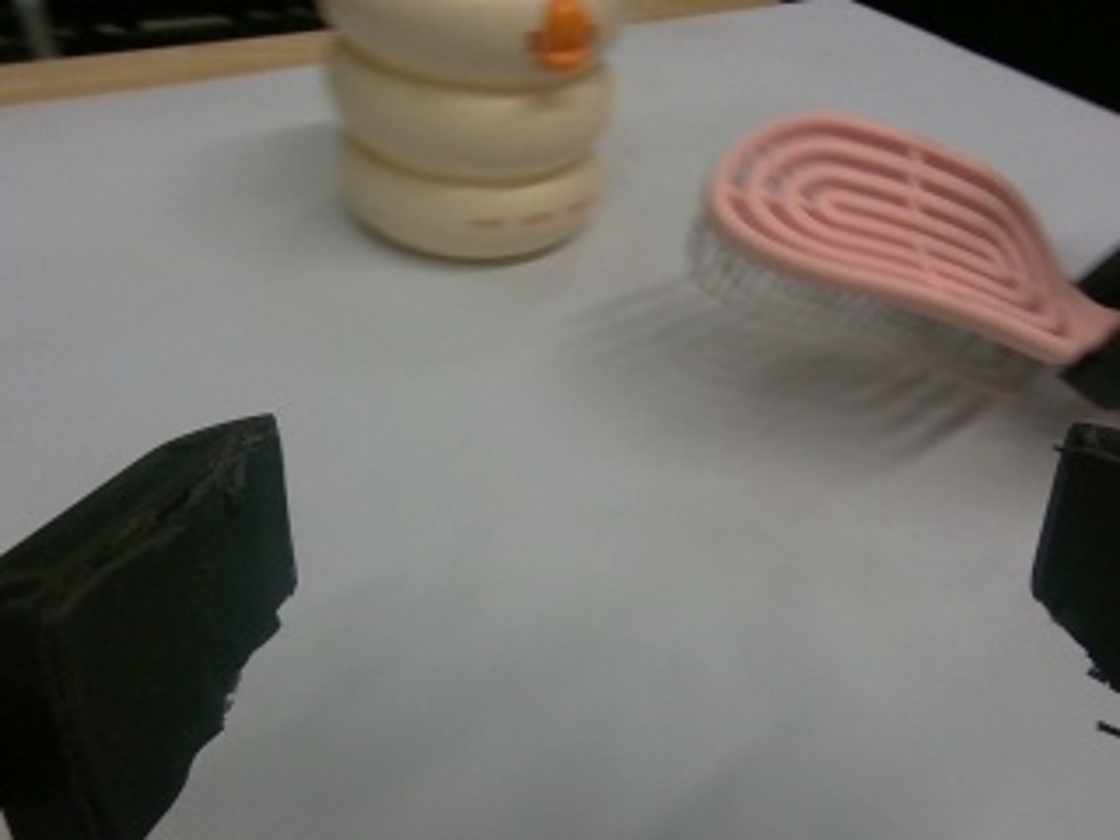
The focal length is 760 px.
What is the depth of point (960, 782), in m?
0.170
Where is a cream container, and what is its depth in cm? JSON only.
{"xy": [463, 141], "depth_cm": 24.5}
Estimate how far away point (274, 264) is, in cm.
27.0
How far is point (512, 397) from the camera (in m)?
0.239
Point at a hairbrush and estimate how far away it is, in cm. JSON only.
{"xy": [880, 225], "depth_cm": 21.7}
